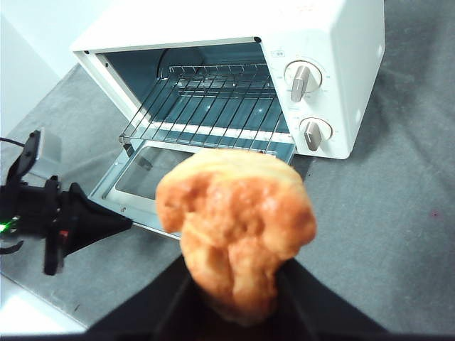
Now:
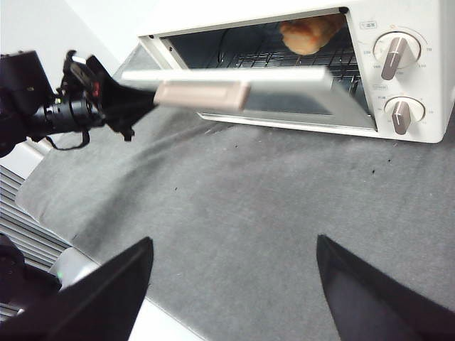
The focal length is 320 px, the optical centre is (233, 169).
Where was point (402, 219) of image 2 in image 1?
[318, 228]
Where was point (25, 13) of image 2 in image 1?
out of view
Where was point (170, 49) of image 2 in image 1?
[106, 65]
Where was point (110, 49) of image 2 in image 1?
[51, 64]
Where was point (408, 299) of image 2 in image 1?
on the gripper
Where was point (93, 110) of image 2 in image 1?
moved
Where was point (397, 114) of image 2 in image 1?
[308, 132]
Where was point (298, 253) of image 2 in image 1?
hidden
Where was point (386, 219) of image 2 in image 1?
hidden
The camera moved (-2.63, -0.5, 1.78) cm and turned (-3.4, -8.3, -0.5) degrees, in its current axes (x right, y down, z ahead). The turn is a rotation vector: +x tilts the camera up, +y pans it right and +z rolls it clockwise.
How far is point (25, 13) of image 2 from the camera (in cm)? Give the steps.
In image 1: out of view, so can't triangulate
Depth ≈ 129.3 cm
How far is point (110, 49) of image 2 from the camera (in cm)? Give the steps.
In image 1: (51, 64)
Lens distortion: small
Without the rotation = (51, 64) rotated by (3.4, 8.3, 0.5) degrees = (106, 49)
Disparity in x = 106 - 110 = -4 px, too small to triangulate
Depth ≈ 153.9 cm
